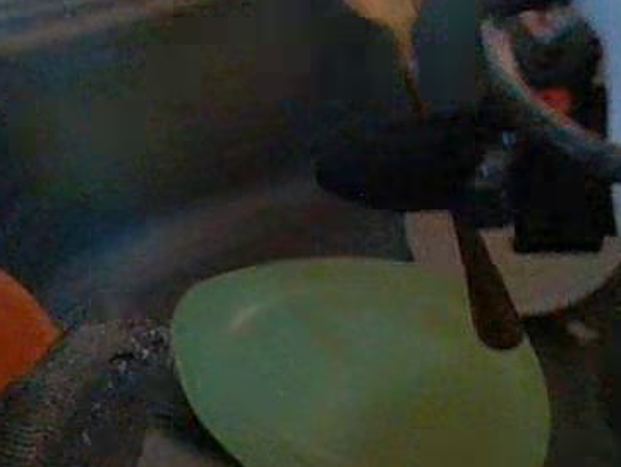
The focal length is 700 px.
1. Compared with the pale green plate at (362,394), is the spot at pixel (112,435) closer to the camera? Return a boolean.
true
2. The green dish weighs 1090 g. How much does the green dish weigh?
The green dish weighs 1090 g.
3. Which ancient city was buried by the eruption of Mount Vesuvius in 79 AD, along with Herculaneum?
Pompeii
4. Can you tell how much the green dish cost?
No, I can't tell its price from the photo.
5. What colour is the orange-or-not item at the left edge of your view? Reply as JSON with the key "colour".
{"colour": "orange"}
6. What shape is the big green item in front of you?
It is roundish, like a wide oval.
